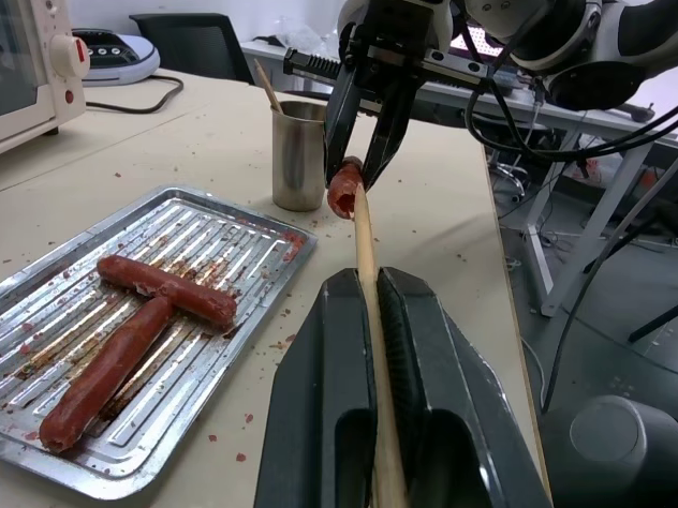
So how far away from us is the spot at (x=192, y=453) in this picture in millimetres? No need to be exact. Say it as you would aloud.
One hundred eighty-seven millimetres
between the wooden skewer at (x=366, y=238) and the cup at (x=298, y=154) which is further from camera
The cup
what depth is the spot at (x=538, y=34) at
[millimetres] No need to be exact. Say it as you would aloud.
Two hundred ninety millimetres
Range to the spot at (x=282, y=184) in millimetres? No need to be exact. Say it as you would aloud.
Three hundred ninety-one millimetres
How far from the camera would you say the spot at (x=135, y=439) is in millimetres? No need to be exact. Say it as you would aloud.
One hundred eighty-four millimetres
